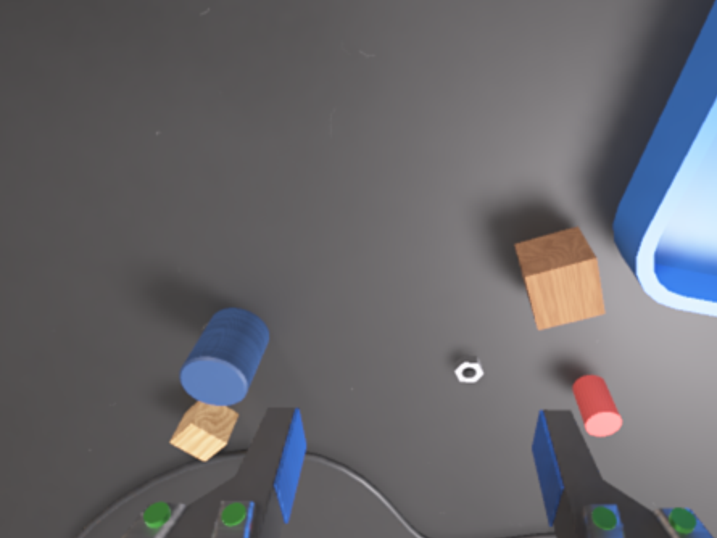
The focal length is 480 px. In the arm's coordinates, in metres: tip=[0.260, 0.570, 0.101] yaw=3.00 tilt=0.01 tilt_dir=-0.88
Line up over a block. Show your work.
Block: pixel (561, 277)
Spot straight below the gripper: (421, 230)
Offset right in the picture ~ 0.058 m
Offset up in the picture ~ -0.007 m
Picture right, in the arm's axes = (cos(yaw), sin(yaw)) = (cos(3.00), sin(3.00)) = (-0.990, 0.141)
Picture up, in the arm's axes = (-sin(yaw), cos(yaw)) = (-0.141, -0.990)
Move = offset right * picture right + offset up * picture up = 0.058 * (-0.990, 0.141) + (-0.007) * (-0.141, -0.990) = (-0.056, 0.015) m
New position = tip + move = (0.260, 0.570) + (-0.056, 0.015) = (0.204, 0.585) m
Distance to move = sqrt((-0.056)**2 + 0.015**2) = 0.058 m
Lined up to begin with (within 0.02 m)? 0.058 >= 0.02, so no
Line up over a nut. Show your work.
Nut: pixel (471, 372)
Spot straight below the gripper: (421, 230)
Offset right in the picture ~ 0.027 m
Offset up in the picture ~ -0.084 m
Picture right, in the arm's axes = (cos(yaw), sin(yaw)) = (cos(3.00), sin(3.00)) = (-0.990, 0.141)
Picture up, in the arm's axes = (-sin(yaw), cos(yaw)) = (-0.141, -0.990)
Move = offset right * picture right + offset up * picture up = 0.027 * (-0.990, 0.141) + (-0.084) * (-0.141, -0.990) = (-0.015, 0.087) m
New position = tip + move = (0.260, 0.570) + (-0.015, 0.087) = (0.245, 0.657) m
Distance to move = sqrt((-0.015)**2 + 0.087**2) = 0.088 m
Lined up to begin with (within 0.02 m)? 0.088 >= 0.02, so no
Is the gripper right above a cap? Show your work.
Cap: pixel (596, 405)
Spot straight below the gripper: (421, 230)
Offset right in the picture ~ 0.091 m
Offset up in the picture ~ -0.088 m
Picture right, in the arm's axes = (cos(yaw), sin(yaw)) = (cos(3.00), sin(3.00)) = (-0.990, 0.141)
Picture up, in the arm's axes = (-sin(yaw), cos(yaw)) = (-0.141, -0.990)
Move = offset right * picture right + offset up * picture up = 0.091 * (-0.990, 0.141) + (-0.088) * (-0.141, -0.990) = (-0.078, 0.100) m
New position = tip + move = (0.260, 0.570) + (-0.078, 0.100) = (0.182, 0.670) m
Distance to move = sqrt((-0.078)**2 + 0.100**2) = 0.127 m
Lined up (within 0.02 m)? 0.127 >= 0.02, so no
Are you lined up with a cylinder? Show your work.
Cylinder: pixel (224, 358)
Spot straight below the gripper: (421, 230)
Offset right in the picture ~ -0.087 m
Offset up in the picture ~ -0.046 m
Picture right, in the arm's axes = (cos(yaw), sin(yaw)) = (cos(3.00), sin(3.00)) = (-0.990, 0.141)
Picture up, in the arm's axes = (-sin(yaw), cos(yaw)) = (-0.141, -0.990)
Move = offset right * picture right + offset up * picture up = -0.087 * (-0.990, 0.141) + (-0.046) * (-0.141, -0.990) = (0.093, 0.033) m
New position = tip + move = (0.260, 0.570) + (0.093, 0.033) = (0.353, 0.603) m
Distance to move = sqrt(0.093**2 + 0.033**2) = 0.099 m
Lined up (within 0.02 m)? 0.099 >= 0.02, so no
